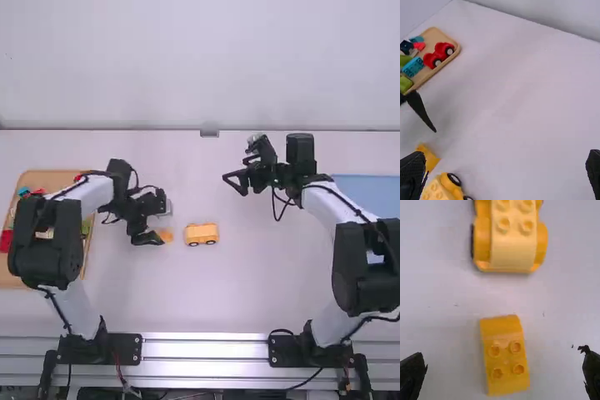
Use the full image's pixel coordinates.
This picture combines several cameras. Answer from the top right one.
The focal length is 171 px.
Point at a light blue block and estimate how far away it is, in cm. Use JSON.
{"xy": [412, 67], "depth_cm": 49.7}
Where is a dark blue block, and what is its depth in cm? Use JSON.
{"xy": [406, 46], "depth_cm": 54.1}
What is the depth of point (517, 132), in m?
0.29
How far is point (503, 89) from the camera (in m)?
0.36
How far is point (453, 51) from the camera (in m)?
0.50
